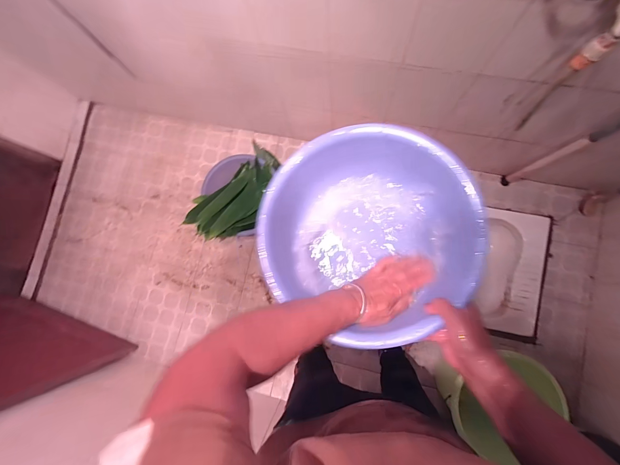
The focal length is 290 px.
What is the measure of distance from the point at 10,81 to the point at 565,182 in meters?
2.310

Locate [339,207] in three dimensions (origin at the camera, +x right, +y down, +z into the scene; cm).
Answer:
(5.7, -4.8, 55.1)

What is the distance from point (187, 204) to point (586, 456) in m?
1.503

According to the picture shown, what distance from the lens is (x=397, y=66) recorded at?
81.5cm

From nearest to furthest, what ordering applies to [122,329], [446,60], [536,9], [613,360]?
1. [536,9]
2. [446,60]
3. [613,360]
4. [122,329]

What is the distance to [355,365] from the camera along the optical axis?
1240mm

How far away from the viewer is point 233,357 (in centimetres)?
27.5

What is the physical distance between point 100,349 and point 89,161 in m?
0.942

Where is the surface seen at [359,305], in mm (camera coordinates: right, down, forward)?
(74, 110, 430)

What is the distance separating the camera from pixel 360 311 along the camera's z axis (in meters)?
0.431

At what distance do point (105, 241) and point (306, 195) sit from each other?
4.554ft

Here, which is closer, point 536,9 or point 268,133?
point 536,9

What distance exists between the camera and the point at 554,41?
557 millimetres

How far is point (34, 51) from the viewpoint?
1163mm

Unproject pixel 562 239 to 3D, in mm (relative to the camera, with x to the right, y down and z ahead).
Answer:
(1027, 29, 1165)

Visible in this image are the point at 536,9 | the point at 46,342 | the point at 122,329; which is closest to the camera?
the point at 536,9

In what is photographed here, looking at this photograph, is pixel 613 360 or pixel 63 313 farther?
pixel 63 313

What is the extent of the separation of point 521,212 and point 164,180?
5.455 ft

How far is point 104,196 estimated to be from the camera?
1.477m

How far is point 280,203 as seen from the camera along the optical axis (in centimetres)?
49.9

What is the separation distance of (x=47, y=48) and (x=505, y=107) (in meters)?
1.720

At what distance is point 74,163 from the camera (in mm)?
1491
